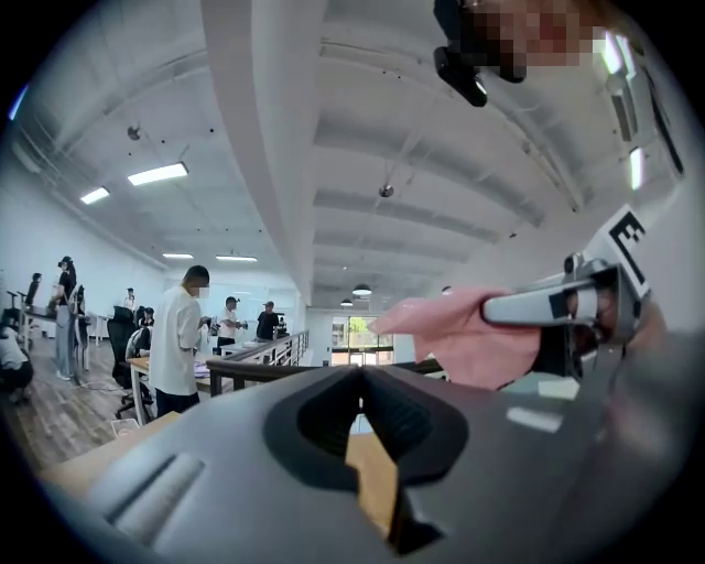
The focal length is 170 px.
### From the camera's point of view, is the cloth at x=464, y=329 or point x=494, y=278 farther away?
point x=494, y=278

